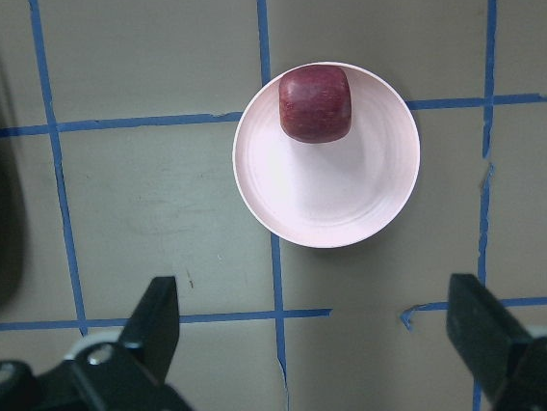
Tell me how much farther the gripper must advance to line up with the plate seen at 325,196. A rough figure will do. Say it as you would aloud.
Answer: Thirty-four centimetres.
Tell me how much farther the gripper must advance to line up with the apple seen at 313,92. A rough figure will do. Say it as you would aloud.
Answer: Twenty-seven centimetres.
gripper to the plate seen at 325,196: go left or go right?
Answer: Right.
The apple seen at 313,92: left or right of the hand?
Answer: Right.
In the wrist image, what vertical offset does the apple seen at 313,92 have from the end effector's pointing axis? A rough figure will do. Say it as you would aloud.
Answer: Up: six centimetres.
